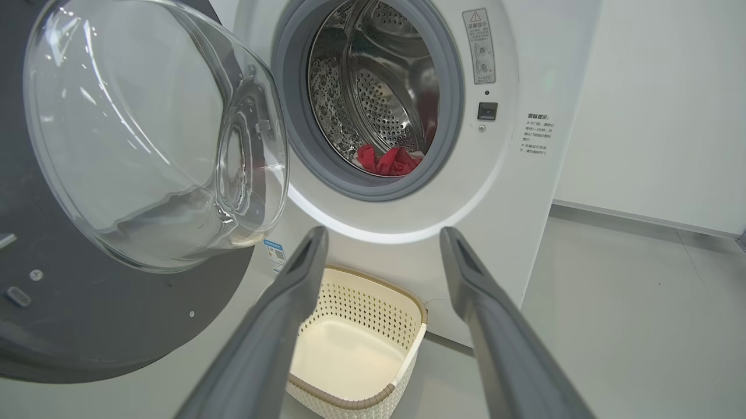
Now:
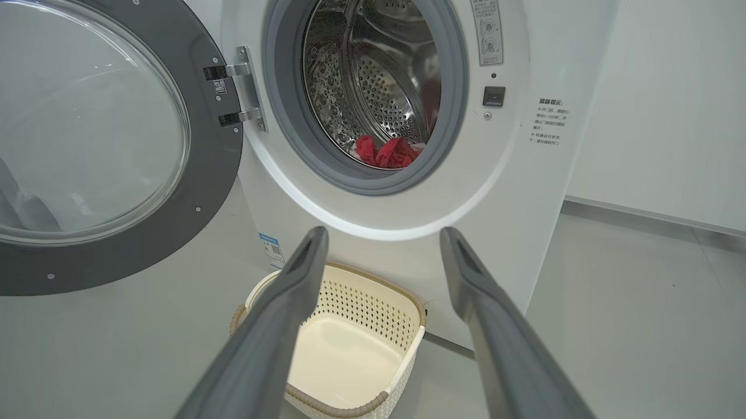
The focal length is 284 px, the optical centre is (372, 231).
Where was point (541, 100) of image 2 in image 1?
[529, 115]
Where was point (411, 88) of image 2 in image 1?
[408, 99]
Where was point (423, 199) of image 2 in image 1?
[423, 205]
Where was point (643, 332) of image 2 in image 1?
[631, 328]
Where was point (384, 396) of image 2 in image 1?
[391, 388]
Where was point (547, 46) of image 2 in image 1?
[534, 68]
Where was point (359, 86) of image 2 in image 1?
[357, 97]
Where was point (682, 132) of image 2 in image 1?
[663, 140]
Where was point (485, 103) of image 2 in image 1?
[479, 117]
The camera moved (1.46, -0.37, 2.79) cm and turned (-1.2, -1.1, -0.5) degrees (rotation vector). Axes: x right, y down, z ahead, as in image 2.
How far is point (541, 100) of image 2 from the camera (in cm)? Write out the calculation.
In image 1: (529, 115)
Lens distortion: small
With the camera's turn undone = (529, 115) rotated by (1.2, 1.1, 0.5) degrees = (539, 108)
Disparity in y = 108 − 100 = 8 px, too small to triangulate
Estimated depth ≈ 28.6 cm
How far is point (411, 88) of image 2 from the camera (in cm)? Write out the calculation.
In image 1: (408, 99)
Lens distortion: small
With the camera's turn undone = (408, 99) rotated by (1.2, 1.1, 0.5) degrees = (415, 92)
Disparity in x = 415 − 411 = 4 px, too small to triangulate
Estimated depth ≈ 71.9 cm
